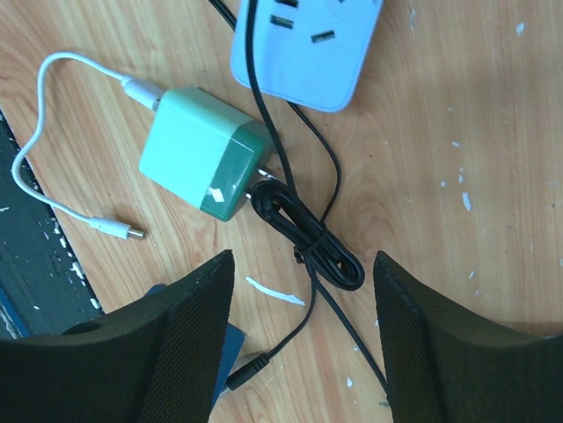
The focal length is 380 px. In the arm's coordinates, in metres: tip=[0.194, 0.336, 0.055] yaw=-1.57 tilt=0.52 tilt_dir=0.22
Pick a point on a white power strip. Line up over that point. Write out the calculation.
White power strip: pixel (312, 33)
Going straight down, the gripper lands at: (309, 241)
Gap right in the picture ~ 0.004 m
Gap up in the picture ~ 0.081 m
Picture right, in the arm's axes = (cos(yaw), sin(yaw)) = (cos(-1.57), sin(-1.57)) = (0.001, -1.000)
Picture up, in the arm's axes = (-sin(yaw), cos(yaw)) = (1.000, 0.001)
Move = gap right * picture right + gap up * picture up = 0.004 * (0.001, -1.000) + 0.081 * (1.000, 0.001) = (0.081, -0.004) m
Target = tip + move = (0.194, 0.336) + (0.081, -0.004) = (0.275, 0.332) m
Length of the move = sqrt(0.081**2 + (-0.004)**2) = 0.081 m
Already lined up (within 0.02 m)? 0.081 >= 0.02, so no
